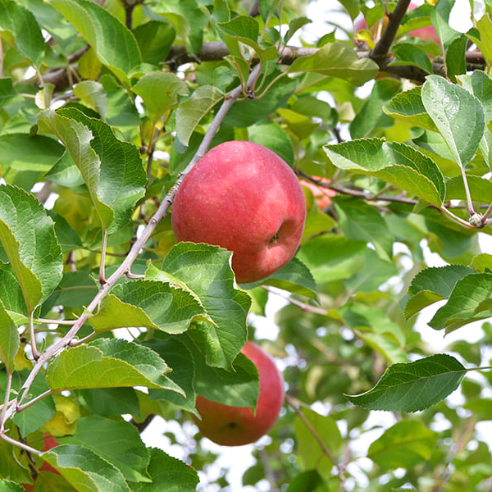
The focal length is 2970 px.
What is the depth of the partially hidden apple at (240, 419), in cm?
172.9
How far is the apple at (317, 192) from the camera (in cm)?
180.6
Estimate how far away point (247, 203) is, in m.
1.496
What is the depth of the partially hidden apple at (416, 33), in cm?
201.8
